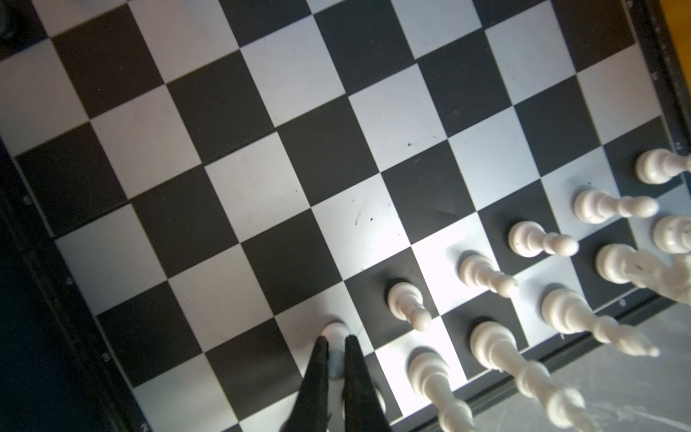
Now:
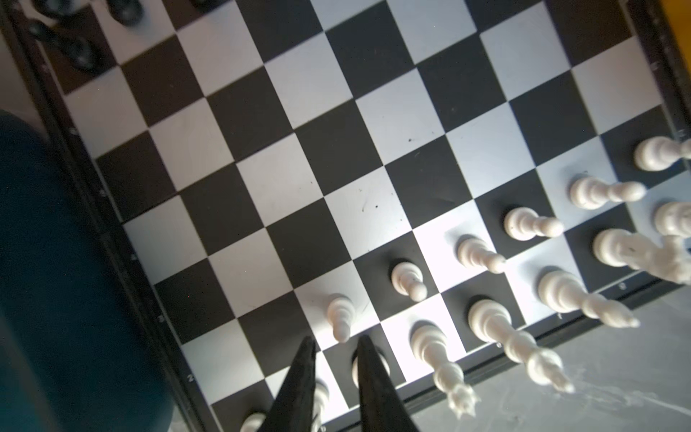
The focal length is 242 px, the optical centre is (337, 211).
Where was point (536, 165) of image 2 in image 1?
[540, 176]
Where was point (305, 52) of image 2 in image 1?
[290, 37]
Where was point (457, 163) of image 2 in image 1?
[459, 172]
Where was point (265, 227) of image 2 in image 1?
[239, 243]
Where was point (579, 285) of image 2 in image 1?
[585, 304]
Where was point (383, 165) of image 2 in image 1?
[380, 172]
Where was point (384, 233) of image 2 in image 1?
[380, 249]
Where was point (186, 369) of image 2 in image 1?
[139, 417]
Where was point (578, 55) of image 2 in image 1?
[583, 60]
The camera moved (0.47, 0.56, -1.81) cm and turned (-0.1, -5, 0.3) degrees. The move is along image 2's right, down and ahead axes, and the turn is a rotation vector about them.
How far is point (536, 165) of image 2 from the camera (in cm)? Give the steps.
Match in image 1: (540, 176)
Lens distortion: small
Without the rotation = (540, 176) rotated by (0.1, 5, -0.3) degrees = (579, 171)
Disparity in x = 579 - 536 = 43 px
Pixels from centre = 579 - 337 = 242 px
Depth = (focal length * move right - pixels from centre * move ahead) / disparity = (242 * 0.47 - 242 * (-1.81)) / 43 = (113.74 - (-438.02)) / 43 = 551.76 / 43 = 12.8 cm
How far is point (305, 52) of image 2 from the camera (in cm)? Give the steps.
Match in image 1: (290, 37)
Lens distortion: small, but non-square pixels can throw off triangulation
Estimated depth ≈ 12.8 cm
